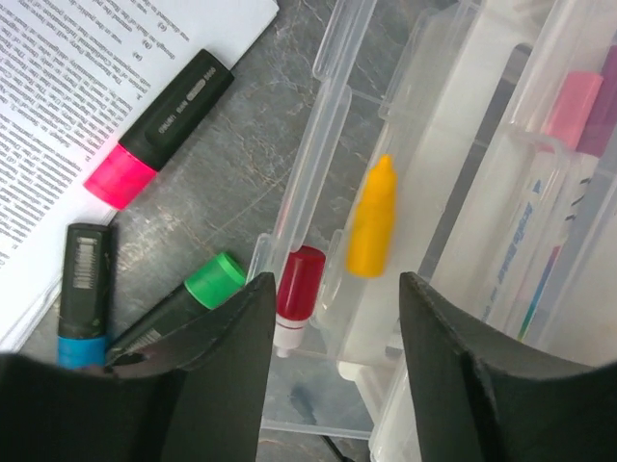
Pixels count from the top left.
Q: Suppose an object were set at the exact midpoint of the green marker @ <215, 283> and the yellow cap @ <370, 235>. Would it show up right of the green marker @ <215, 283> in the image?
A: yes
Q: To approach the green marker @ <215, 283> from the side facing the blue marker @ <87, 259>, do I come in from the right or left, in the camera view?
A: left
Q: If the blue marker @ <87, 259> were knocked directly away from the yellow cap @ <370, 235>, would it slide toward the right or left edge of the picture?
A: left
